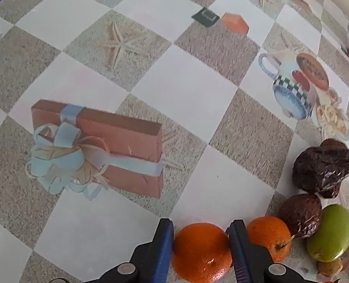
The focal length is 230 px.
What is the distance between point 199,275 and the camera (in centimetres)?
10.4

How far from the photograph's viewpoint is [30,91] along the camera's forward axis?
0.443 feet

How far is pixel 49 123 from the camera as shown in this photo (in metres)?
0.133

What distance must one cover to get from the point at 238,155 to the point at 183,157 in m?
0.041

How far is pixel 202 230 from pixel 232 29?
7.05 inches

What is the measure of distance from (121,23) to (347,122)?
254 millimetres

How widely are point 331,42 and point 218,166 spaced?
0.262 meters

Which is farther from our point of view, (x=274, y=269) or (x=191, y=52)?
(x=191, y=52)

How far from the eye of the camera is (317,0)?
29.7 cm

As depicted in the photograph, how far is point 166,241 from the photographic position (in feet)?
0.309

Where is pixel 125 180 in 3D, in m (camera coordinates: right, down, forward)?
(-0.030, 0.023, 0.137)

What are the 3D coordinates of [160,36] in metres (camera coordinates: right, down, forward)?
(-0.013, -0.086, 0.175)

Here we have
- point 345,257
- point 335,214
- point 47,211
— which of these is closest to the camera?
point 47,211

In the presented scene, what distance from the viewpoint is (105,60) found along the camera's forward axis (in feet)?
0.511

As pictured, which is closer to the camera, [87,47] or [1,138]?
[1,138]

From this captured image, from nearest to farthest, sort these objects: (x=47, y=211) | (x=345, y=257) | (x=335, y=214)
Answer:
(x=47, y=211) → (x=335, y=214) → (x=345, y=257)

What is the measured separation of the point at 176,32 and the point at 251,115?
9.2cm

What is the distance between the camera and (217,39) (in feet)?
0.620

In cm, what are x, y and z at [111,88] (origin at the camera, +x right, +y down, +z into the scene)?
(-4.3, -3.6, 15.1)

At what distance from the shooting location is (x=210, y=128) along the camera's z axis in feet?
0.531

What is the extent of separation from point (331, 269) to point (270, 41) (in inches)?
8.80

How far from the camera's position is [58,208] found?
4.78 inches

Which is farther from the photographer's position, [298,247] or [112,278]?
[298,247]
